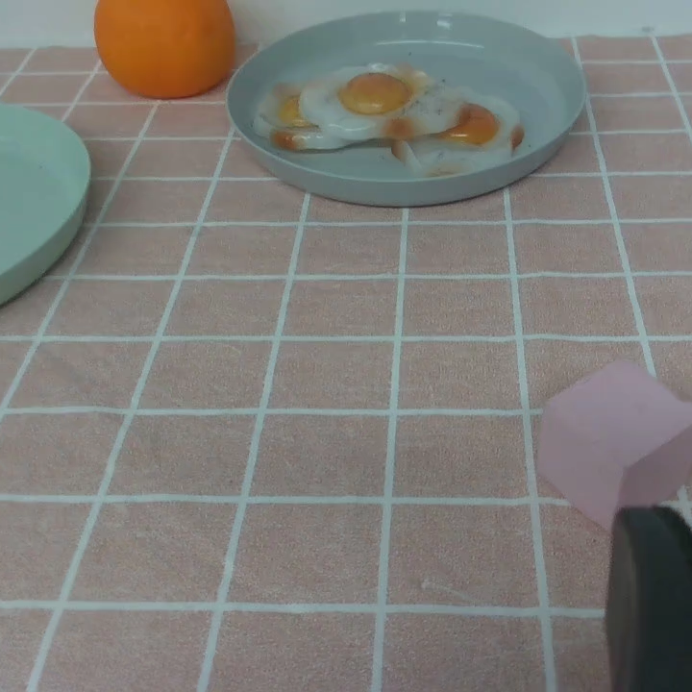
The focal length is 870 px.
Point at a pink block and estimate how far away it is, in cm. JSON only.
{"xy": [617, 443], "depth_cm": 25.7}
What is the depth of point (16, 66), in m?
0.542
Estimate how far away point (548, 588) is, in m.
0.264
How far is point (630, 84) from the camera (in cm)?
49.8
